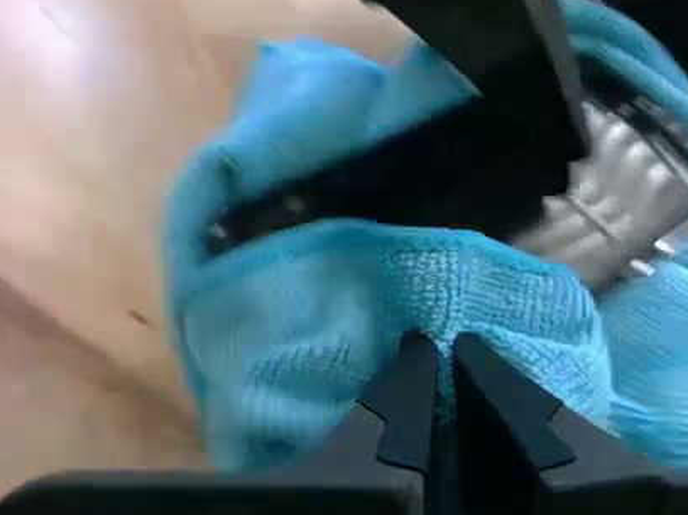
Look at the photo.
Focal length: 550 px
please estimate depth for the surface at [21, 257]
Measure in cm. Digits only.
16
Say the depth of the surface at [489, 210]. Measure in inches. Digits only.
5
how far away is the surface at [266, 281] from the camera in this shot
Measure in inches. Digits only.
5
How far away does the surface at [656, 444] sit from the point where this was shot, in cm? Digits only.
10
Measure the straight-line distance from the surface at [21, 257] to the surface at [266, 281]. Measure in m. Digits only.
0.08
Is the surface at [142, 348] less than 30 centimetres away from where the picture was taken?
yes
